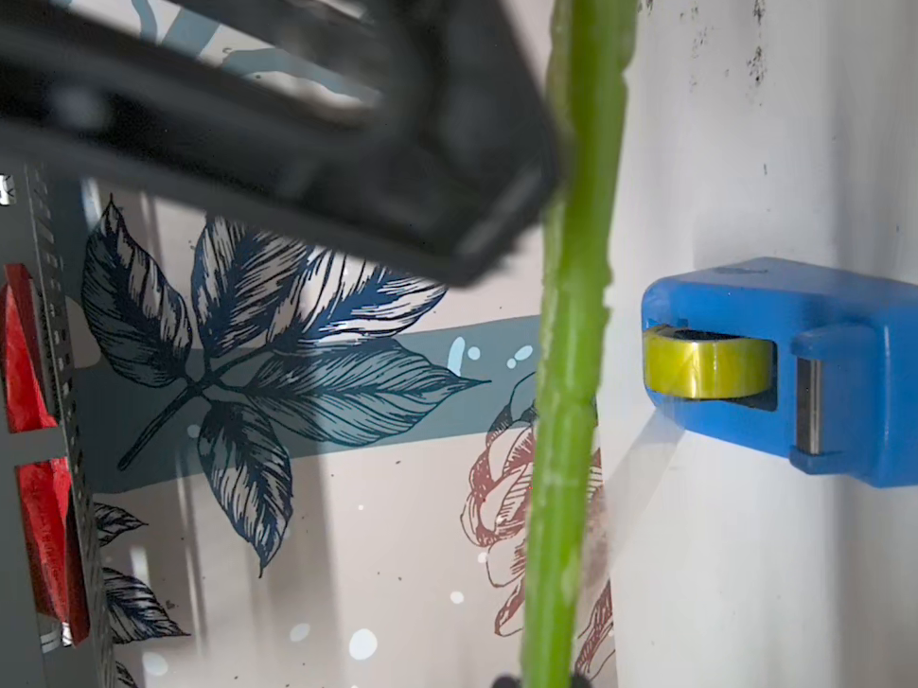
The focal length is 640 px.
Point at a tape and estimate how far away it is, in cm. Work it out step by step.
Position in the image: (695, 364)
Opposite edges: (644, 358), (772, 376)
Apparent size = sqrt((772 - 644)^2 + (376 - 358)^2) = 129 px
True size ≈ 4.4 cm
Distance = focal length * true size / apparent size = 640 * 4.4 / 129 = 21.8 cm
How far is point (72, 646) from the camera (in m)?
0.335
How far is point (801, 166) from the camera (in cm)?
23.6
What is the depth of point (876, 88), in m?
0.197
